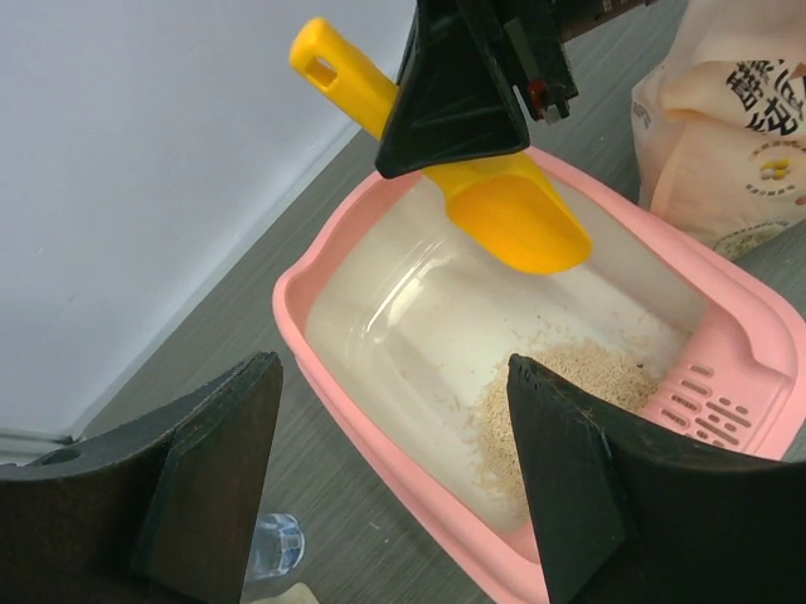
The litter box at (398, 315) is the target; the vertical direction the bag at (720, 107) needs to travel in the image is down.
Pushing the litter box at (398, 315) to the bag at (720, 107) moves it, in depth from the camera, closer
Left/right direction to push the handle to the bag at (720, 107): right.
The bag at (720, 107), when compared with the litter box at (398, 315) in the photo, sits on the right.
